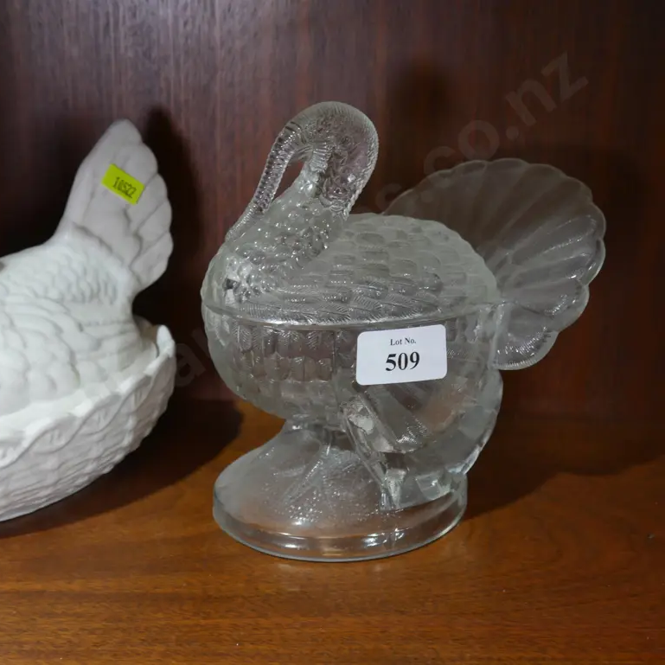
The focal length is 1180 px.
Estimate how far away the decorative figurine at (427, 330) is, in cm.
51.8
